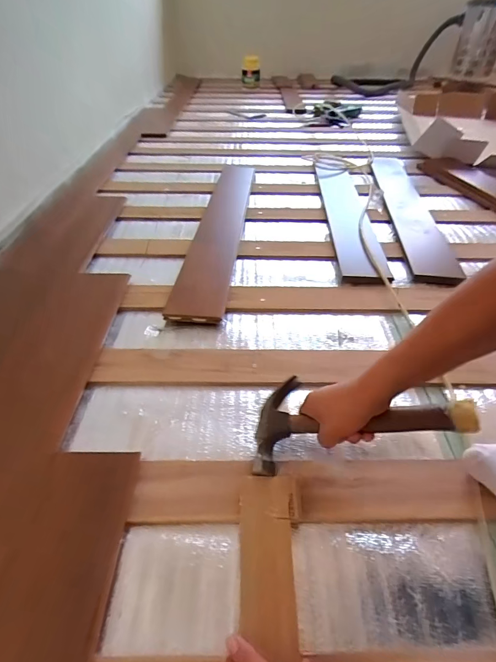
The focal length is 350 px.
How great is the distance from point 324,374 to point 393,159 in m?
1.248

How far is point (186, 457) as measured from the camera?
514mm

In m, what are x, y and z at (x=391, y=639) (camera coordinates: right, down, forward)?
(0.152, 0.326, 0.372)

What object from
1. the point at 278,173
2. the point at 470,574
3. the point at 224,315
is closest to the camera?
the point at 470,574

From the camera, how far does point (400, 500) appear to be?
0.475 m

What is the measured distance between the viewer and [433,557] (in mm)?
426

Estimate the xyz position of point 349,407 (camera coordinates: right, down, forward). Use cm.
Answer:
(12.5, 9.4, 43.2)

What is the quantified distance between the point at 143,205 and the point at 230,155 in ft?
1.805

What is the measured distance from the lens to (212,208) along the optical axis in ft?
3.761

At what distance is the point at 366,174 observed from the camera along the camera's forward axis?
134.6 centimetres

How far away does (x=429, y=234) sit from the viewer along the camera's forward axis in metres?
0.988

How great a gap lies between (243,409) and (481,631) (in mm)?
381

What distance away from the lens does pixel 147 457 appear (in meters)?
0.510

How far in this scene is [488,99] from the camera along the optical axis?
2045 millimetres

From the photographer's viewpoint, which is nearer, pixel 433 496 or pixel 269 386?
pixel 433 496

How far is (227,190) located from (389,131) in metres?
1.125

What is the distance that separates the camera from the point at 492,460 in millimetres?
475

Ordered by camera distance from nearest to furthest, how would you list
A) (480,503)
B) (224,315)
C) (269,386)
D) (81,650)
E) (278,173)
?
(81,650), (480,503), (269,386), (224,315), (278,173)

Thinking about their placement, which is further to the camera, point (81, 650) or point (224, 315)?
point (224, 315)

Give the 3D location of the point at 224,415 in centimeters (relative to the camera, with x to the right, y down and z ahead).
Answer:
(-3.8, 13.9, 57.4)

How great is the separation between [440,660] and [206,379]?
1.482 feet

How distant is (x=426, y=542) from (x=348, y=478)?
0.373 ft

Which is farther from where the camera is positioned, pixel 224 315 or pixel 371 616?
pixel 224 315
